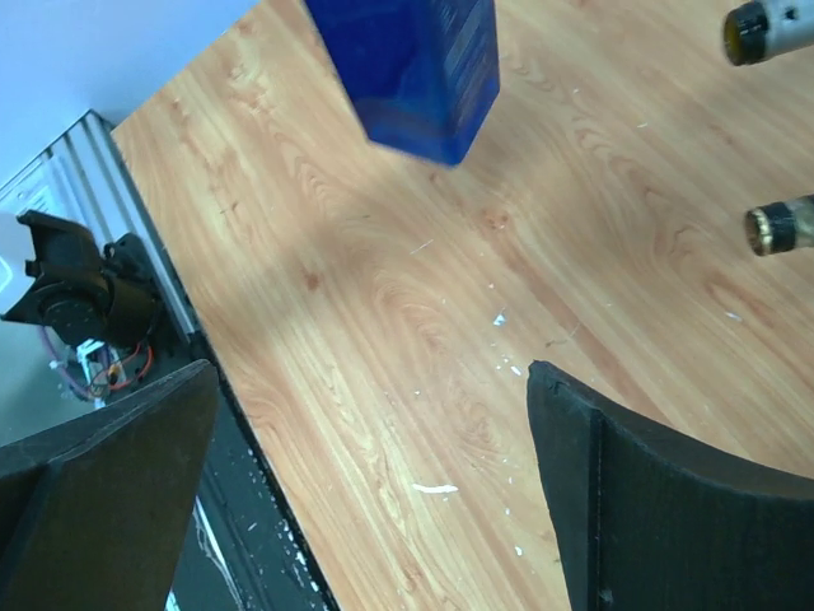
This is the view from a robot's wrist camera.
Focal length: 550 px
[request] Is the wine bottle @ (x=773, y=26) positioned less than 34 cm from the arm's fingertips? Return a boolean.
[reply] true
